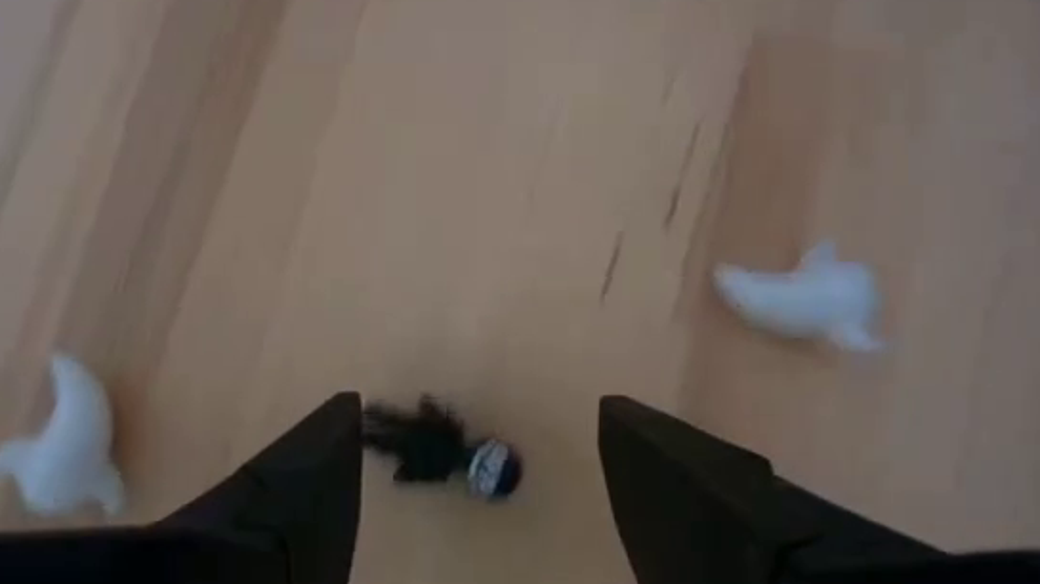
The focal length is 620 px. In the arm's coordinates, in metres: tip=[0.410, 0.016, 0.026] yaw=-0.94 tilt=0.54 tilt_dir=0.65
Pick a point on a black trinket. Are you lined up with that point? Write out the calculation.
Black trinket: pixel (447, 457)
Going straight down, the gripper lands at: (499, 430)
Offset right in the image: about -0.011 m
Offset up in the image: about -0.005 m
Image right, in the arm's axes = (cos(yaw), sin(yaw)) = (cos(-0.94), sin(-0.94)) = (0.590, -0.808)
Image up, in the arm's axes = (-sin(yaw), cos(yaw)) = (0.808, 0.590)
Move = offset right * image right + offset up * image up = -0.011 * (0.590, -0.808) + (-0.005) * (0.808, 0.590) = (-0.011, 0.006) m
Goal = tip + move = (0.410, 0.016) + (-0.011, 0.006) = (0.399, 0.022) m
Length of the move = sqrt((-0.011)^2 + 0.006^2) = 0.013 m
Lined up (within 0.02 m)? 0.013 < 0.02, so yes
